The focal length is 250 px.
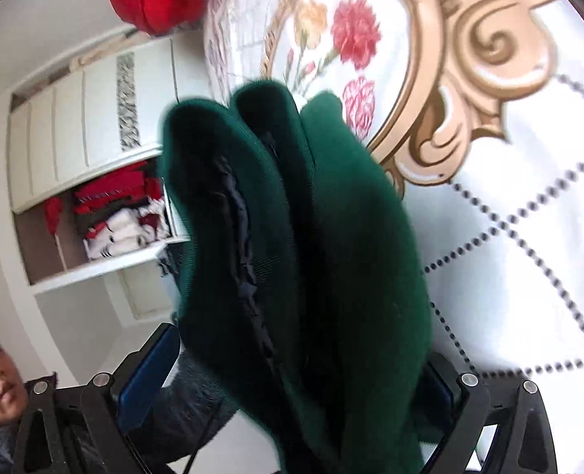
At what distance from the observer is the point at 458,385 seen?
0.200 feet

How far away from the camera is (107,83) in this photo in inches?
42.61

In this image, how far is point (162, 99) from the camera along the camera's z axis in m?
1.245

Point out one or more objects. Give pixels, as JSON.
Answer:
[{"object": "white wardrobe shelf", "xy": [118, 219]}, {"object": "flower-printed bedspread", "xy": [532, 261]}, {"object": "jacket", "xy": [348, 261]}]

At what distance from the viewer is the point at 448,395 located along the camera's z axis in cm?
5.9

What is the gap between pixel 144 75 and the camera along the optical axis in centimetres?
116.5

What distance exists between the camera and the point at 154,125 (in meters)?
1.264
